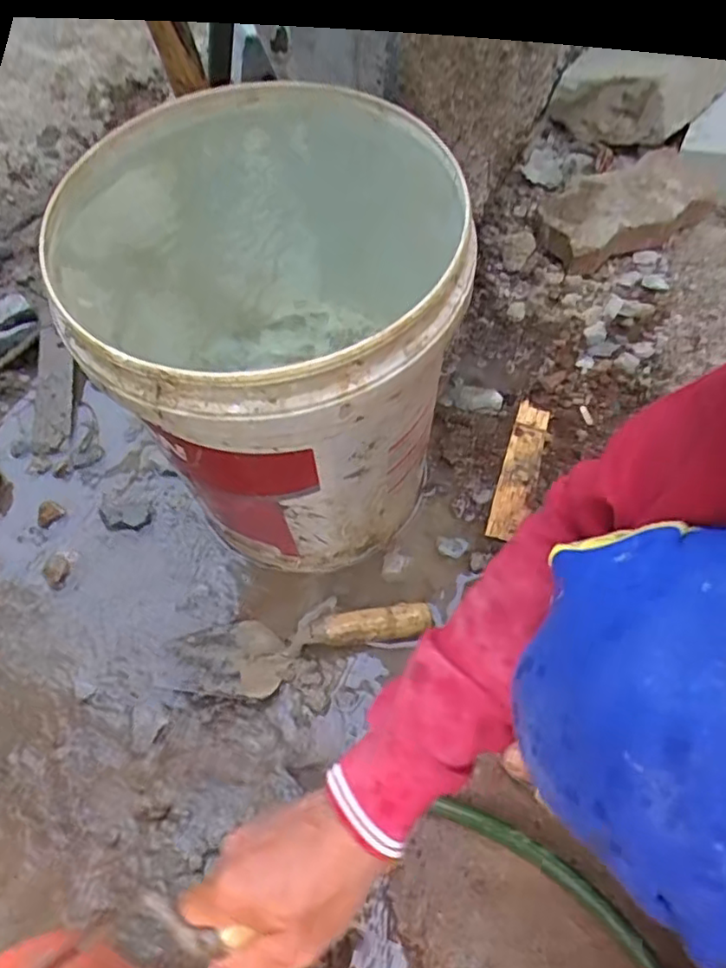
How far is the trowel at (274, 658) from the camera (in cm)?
64.8
